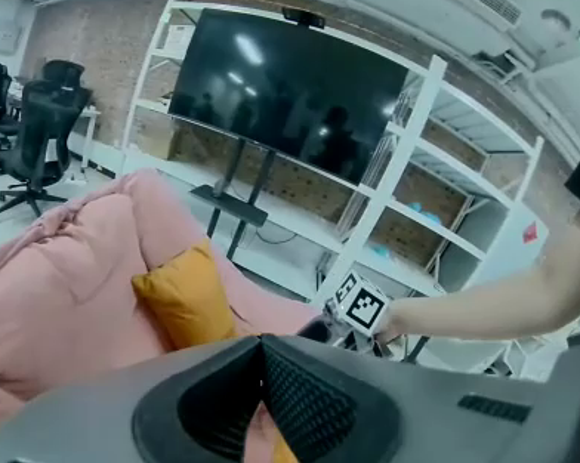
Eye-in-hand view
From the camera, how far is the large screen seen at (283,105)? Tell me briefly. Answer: Roughly 3.7 feet.
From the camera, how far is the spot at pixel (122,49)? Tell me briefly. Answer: Roughly 5.8 feet.
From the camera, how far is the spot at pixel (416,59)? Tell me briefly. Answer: Roughly 5.4 feet.
